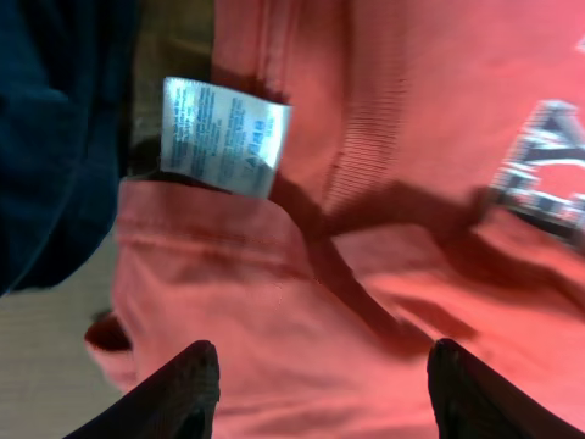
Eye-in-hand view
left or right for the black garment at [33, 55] Left
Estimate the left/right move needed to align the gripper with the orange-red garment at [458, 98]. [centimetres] Right by 4.3 centimetres
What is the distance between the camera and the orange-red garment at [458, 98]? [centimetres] ~12.5 centimetres
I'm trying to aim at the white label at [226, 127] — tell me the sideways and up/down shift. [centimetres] Left by 2.9 centimetres and up by 4.5 centimetres
